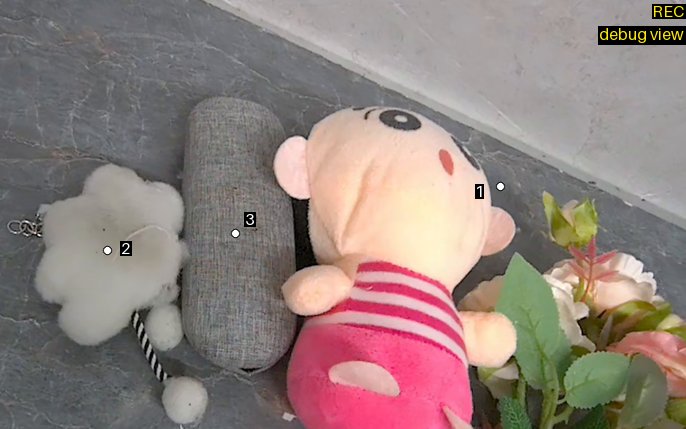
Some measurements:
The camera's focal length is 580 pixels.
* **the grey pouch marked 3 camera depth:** 0.301 meters.
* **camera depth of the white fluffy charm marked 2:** 0.264 meters.
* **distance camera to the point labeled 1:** 0.486 meters.
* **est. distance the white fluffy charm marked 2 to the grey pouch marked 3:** 0.068 meters.
